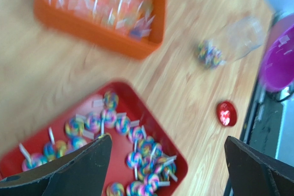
### Forward gap along the tool axis between gripper tips and the red tray located at (x=11, y=164)?
Options: 3 cm | 2 cm
3 cm

### Please say if the red tray located at (x=11, y=164) is on the left or right of the tool.
Options: right | left
left

